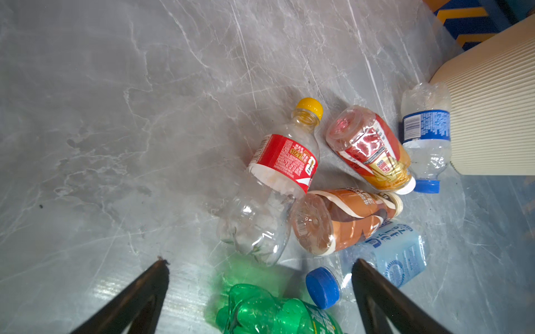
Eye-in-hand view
Quick one: in the image, is the wahaha bottle @ column 253, row 226 right of the brown bottle @ column 335, row 218 or left of it? Return JSON.
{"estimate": "left"}

Is the end effector's horizontal position to the left of the yellow cap @ column 309, row 103? Return JSON.
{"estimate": true}

Please determine whether the green bottle @ column 255, row 313 is within 4.1 centimetres of the gripper's fingertips in straight-line distance. Return JSON.
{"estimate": false}

